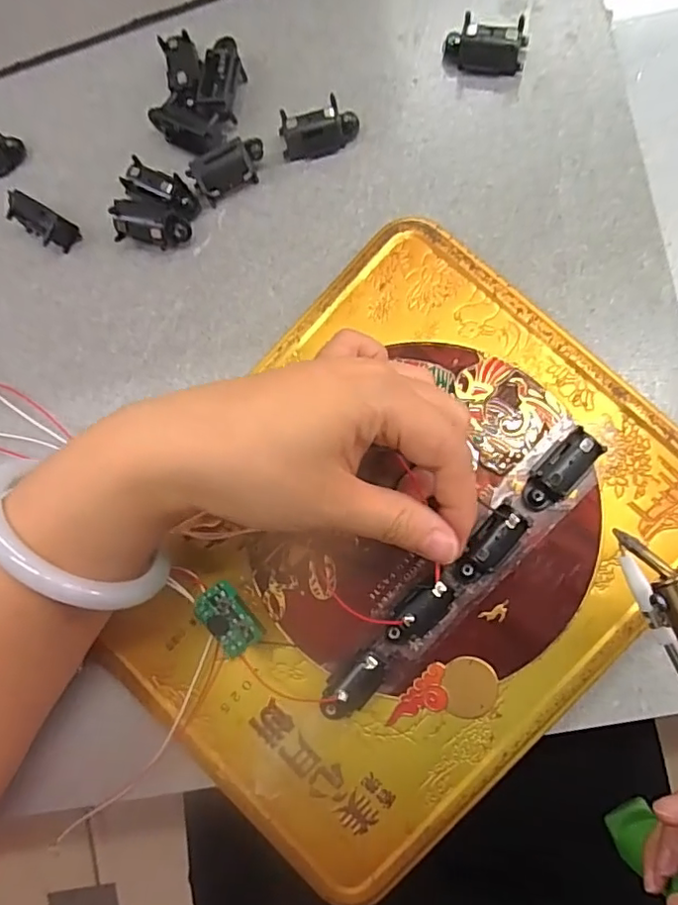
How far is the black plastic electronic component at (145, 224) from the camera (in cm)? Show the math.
Edges: (108, 212), (192, 230)
Real span ~ 3.9 cm
Span in the image = sqrt((192 - 108)**2 + (230 - 212)**2) = 86 px
Focal length ~ 570 px
Distance = focal length * real span / span in the image = 570 * 3.9 / 86 = 25.8 cm
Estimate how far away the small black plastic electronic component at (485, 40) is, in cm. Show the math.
Edges: (443, 44), (528, 44)
Real span ~ 3.7 cm
Span in the image = 528 - 443 = 85 px
Distance = focal length * real span / span in the image = 570 * 3.7 / 85 = 24.8 cm
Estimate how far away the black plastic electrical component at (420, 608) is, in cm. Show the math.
Edges: (446, 584), (390, 641)
Real span ~ 3.2 cm
Span in the image = sqrt((446 - 390)**2 + (641 - 584)**2) = 80 px
Distance = focal length * real span / span in the image = 570 * 3.2 / 80 = 22.8 cm
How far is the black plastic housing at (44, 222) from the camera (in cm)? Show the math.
Edges: (7, 192), (81, 240)
Real span ~ 4.2 cm
Span in the image = sqrt((81 - 7)**2 + (240 - 192)**2) = 88 px
Distance = focal length * real span / span in the image = 570 * 4.2 / 88 = 27.2 cm
